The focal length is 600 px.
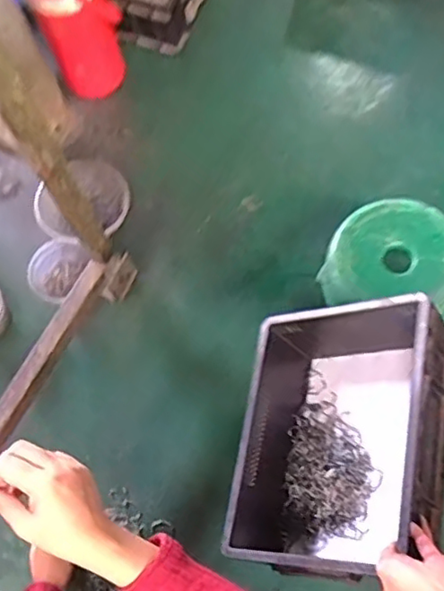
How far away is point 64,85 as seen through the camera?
1375mm

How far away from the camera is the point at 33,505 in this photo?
0.504 m

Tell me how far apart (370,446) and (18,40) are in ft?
2.865

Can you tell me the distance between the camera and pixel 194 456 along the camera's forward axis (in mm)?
993

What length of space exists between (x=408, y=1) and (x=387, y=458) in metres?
1.063

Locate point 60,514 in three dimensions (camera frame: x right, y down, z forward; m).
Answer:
(-0.136, 0.186, 0.495)

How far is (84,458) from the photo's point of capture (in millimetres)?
1037

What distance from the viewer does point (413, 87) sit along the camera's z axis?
4.374ft

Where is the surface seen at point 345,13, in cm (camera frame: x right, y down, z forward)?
(26.8, -57.2, 140.6)

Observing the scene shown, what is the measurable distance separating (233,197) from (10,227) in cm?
44.1

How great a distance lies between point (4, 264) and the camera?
1.242 m

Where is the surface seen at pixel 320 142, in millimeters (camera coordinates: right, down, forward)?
(205, -296, 1304)

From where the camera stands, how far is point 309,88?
4.252ft

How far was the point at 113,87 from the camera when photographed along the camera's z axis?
4.592 ft

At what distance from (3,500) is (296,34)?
122.5 cm

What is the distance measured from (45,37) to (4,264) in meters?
0.437

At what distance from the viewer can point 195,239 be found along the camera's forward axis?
1.190 metres

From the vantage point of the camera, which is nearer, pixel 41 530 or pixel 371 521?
pixel 41 530

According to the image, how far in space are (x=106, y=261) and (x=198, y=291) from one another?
7.96 inches
